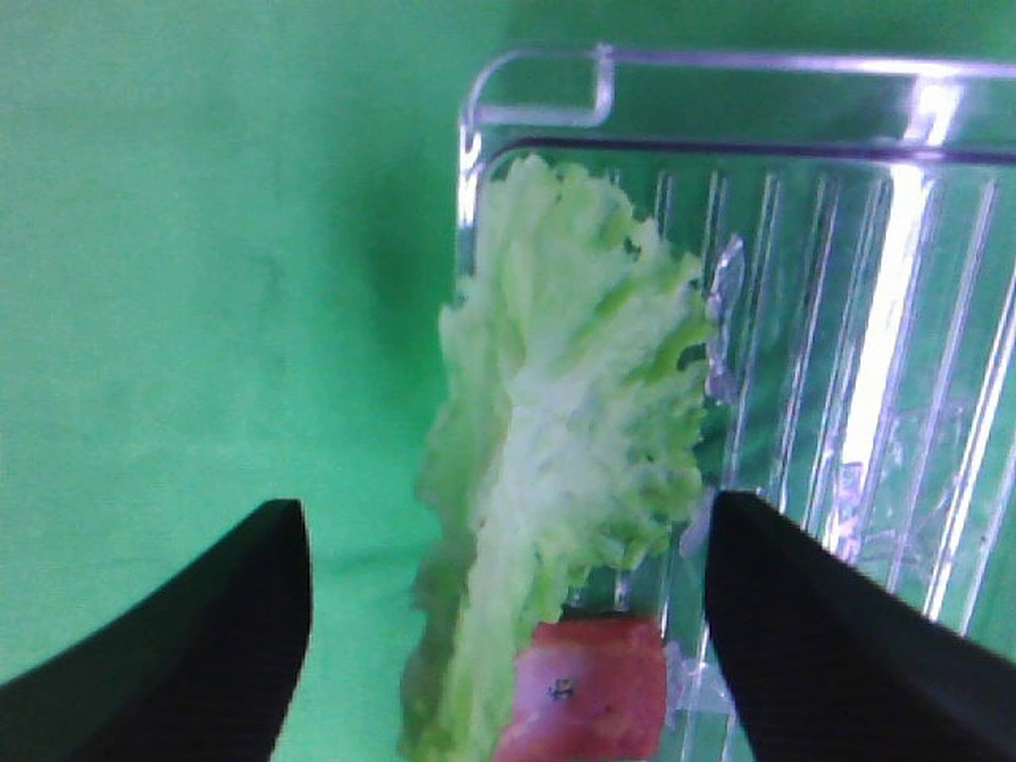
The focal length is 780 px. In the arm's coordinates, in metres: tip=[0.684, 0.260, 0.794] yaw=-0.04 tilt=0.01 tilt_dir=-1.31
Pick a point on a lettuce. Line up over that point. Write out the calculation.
Lettuce: at (559, 472)
Spot straight below the gripper: (500, 421)
Gap right in the image: about 0.014 m
Gap up in the image: about -0.015 m
Image right, in the arm's axes = (cos(yaw), sin(yaw)) = (cos(-0.04), sin(-0.04)) = (0.999, -0.040)
Image up, in the arm's axes = (-sin(yaw), cos(yaw)) = (0.040, 0.999)
Move = gap right * image right + gap up * image up = 0.014 * (0.999, -0.040) + (-0.015) * (0.040, 0.999) = (0.013, -0.016) m
Goal = tip + move = (0.684, 0.260) + (0.013, -0.016) = (0.697, 0.244) m
Length of the move = sqrt(0.013^2 + (-0.016)^2) = 0.021 m
Lined up before the move (within 0.02 m)? 0.021 >= 0.02, so no
